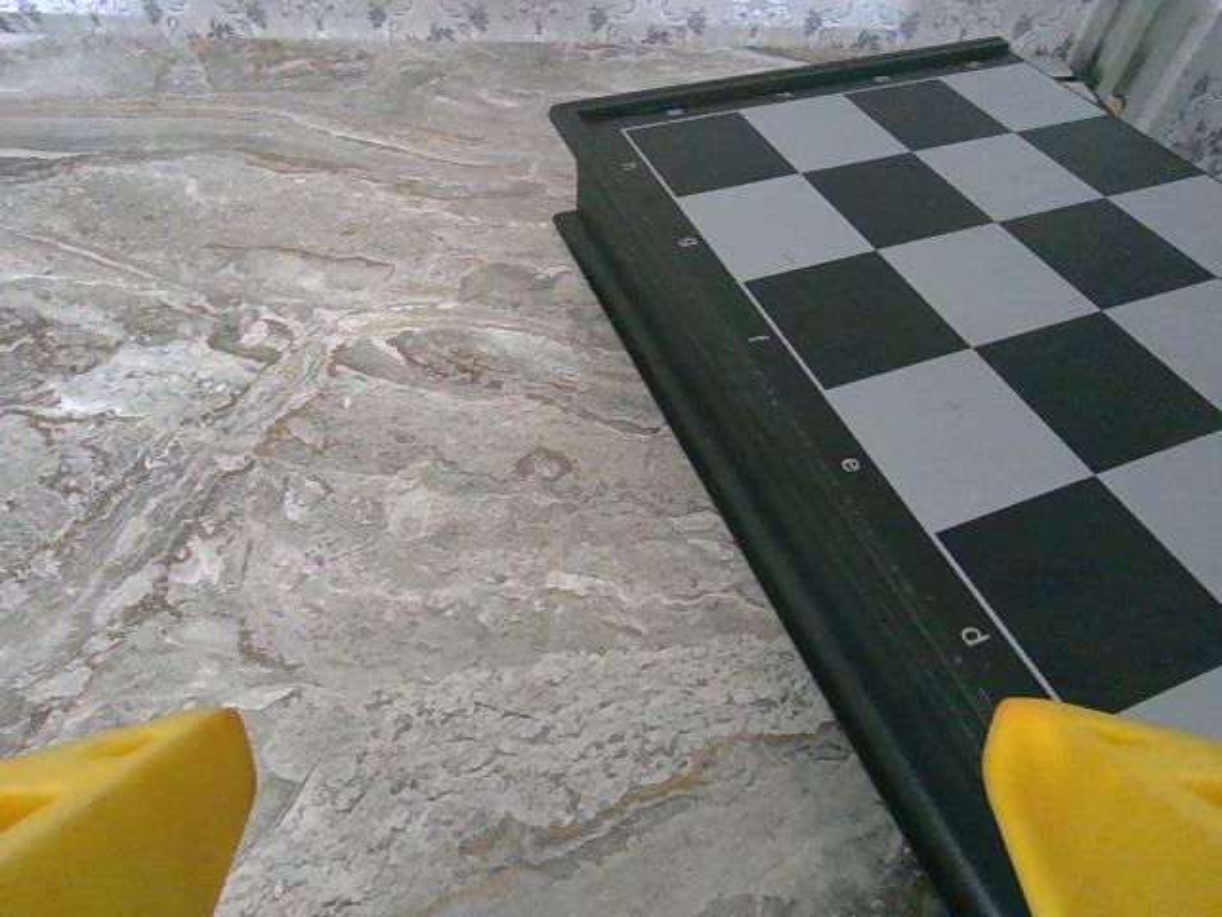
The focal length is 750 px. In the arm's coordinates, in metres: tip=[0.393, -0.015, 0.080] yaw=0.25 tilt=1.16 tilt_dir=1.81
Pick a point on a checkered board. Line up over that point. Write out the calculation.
Checkered board: at (917, 325)
Spot straight below the gripper: (613, 866)
Offset right in the picture ≈ 0.074 m
Offset up in the picture ≈ 0.106 m
Picture right, in the arm's axes = (cos(yaw), sin(yaw)) = (cos(0.25), sin(0.25)) = (0.969, 0.247)
Picture up, in the arm's axes = (-sin(yaw), cos(yaw)) = (-0.247, 0.969)
Move = offset right * picture right + offset up * picture up = 0.074 * (0.969, 0.247) + 0.106 * (-0.247, 0.969) = (0.046, 0.121) m
Goal = tip + move = (0.393, -0.015) + (0.046, 0.121) = (0.439, 0.106) m
Distance to move = sqrt(0.046^2 + 0.121^2) = 0.129 m
Lined up already (within 0.02 m)? 0.129 >= 0.02, so no
